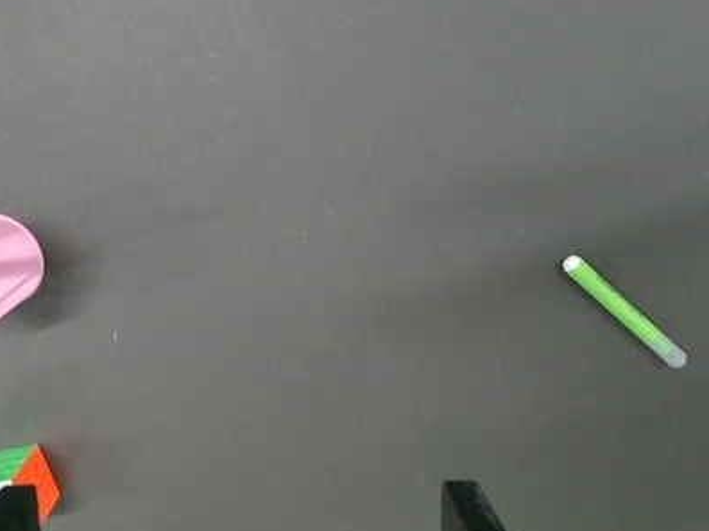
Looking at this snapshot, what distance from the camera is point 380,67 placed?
1.725 feet

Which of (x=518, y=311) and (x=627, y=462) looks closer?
(x=518, y=311)

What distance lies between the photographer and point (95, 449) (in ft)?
2.062

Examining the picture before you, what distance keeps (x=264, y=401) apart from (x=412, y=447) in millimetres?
139

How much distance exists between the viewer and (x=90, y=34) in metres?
0.514

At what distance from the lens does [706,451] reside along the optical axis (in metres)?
0.628

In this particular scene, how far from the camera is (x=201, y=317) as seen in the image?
588 mm

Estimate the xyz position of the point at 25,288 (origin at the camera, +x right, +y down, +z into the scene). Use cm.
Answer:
(-26.9, 1.9, 54.4)

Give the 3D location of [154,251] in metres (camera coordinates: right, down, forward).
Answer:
(-0.168, -0.012, 0.569)

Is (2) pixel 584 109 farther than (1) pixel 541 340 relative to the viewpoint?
No

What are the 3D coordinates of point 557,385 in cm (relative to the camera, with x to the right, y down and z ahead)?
(17.1, 10.2, 60.8)

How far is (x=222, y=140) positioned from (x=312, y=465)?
304mm

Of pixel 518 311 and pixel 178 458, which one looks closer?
pixel 518 311

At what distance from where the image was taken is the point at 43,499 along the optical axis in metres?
0.614

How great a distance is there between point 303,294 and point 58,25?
0.941 ft

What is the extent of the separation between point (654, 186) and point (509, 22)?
17.0 cm

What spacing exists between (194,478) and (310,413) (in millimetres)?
131

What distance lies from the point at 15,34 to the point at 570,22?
418 mm

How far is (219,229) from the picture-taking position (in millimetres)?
564

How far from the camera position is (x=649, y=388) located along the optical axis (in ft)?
1.998

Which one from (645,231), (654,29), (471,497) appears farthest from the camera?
(645,231)

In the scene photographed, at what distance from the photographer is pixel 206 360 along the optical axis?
23.63 inches

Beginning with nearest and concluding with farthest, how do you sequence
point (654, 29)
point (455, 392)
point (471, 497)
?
point (471, 497) → point (654, 29) → point (455, 392)
